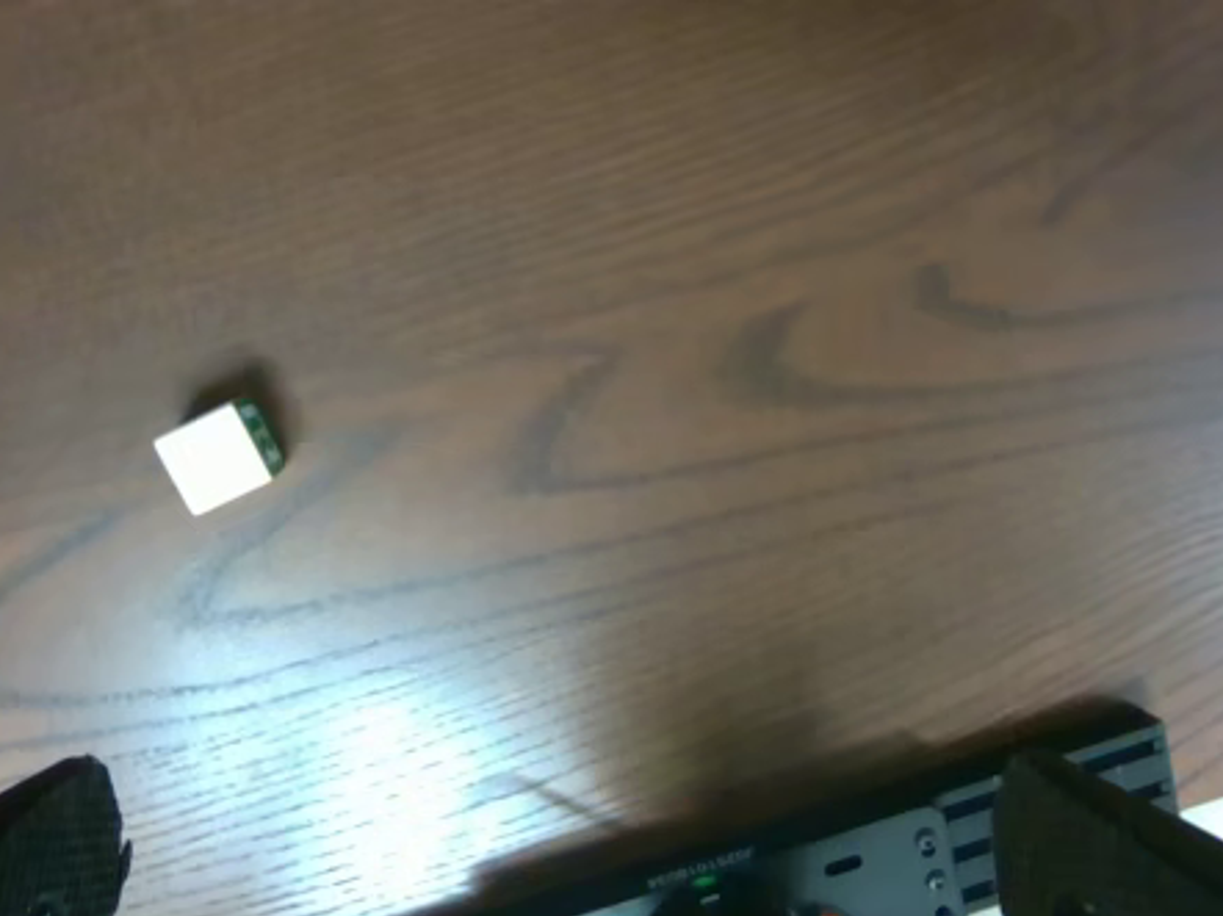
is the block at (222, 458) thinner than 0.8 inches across no
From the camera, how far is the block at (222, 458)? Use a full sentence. From the viewpoint of this photo, the block at (222, 458) is 30.8 centimetres away.
